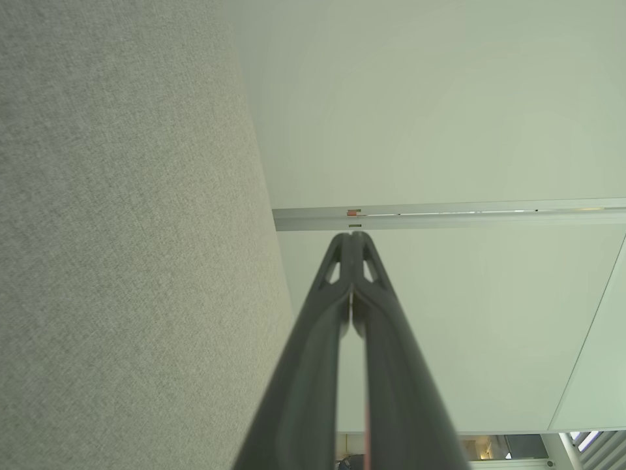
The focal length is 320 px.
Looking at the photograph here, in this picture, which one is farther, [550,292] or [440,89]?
[550,292]

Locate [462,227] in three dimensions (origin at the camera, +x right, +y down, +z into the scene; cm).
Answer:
(38.7, -1.9, 79.8)

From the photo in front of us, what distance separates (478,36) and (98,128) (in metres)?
0.69

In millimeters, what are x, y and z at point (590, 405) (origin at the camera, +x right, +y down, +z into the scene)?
(977, 605, 1024)

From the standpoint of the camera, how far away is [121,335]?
0.20 m

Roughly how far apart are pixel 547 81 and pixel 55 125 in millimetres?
803

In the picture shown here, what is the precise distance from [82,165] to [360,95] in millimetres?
614

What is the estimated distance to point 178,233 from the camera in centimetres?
24.9

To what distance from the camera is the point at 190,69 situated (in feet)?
0.88

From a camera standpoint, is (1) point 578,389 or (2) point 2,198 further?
(1) point 578,389

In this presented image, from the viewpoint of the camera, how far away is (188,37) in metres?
0.26

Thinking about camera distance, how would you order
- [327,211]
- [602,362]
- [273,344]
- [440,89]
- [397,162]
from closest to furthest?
[273,344], [440,89], [397,162], [327,211], [602,362]

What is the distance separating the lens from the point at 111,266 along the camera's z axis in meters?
0.19

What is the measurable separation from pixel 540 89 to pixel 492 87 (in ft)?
0.34

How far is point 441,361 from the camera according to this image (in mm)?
1056

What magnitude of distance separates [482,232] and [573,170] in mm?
250

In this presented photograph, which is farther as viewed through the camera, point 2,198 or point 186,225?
point 186,225

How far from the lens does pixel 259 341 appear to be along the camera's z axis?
408 millimetres

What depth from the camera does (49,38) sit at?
153 mm

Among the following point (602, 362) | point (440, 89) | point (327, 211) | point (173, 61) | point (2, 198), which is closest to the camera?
point (2, 198)

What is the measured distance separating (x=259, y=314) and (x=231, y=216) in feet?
0.46

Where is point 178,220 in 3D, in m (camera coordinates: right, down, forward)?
(-0.101, -0.011, 0.250)

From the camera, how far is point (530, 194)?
0.73 meters
